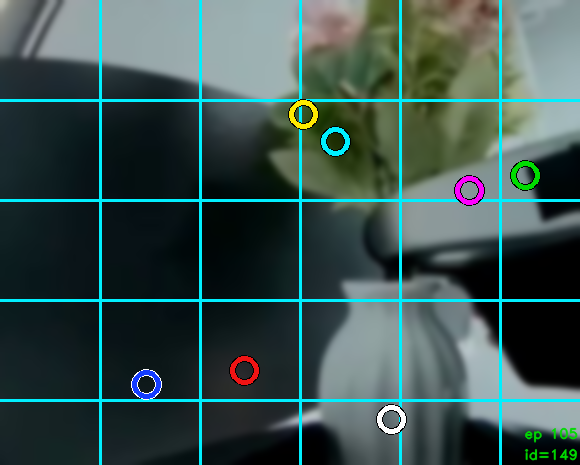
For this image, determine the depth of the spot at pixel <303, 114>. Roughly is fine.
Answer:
14cm.
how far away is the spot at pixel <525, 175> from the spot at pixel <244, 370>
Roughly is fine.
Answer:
18cm.
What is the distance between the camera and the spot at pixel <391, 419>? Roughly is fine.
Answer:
6cm.
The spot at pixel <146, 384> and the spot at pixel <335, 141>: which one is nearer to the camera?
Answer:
The spot at pixel <335, 141>.
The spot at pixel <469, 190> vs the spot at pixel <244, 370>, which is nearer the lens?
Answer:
The spot at pixel <469, 190>.
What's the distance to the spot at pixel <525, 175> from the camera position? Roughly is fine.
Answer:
6cm.
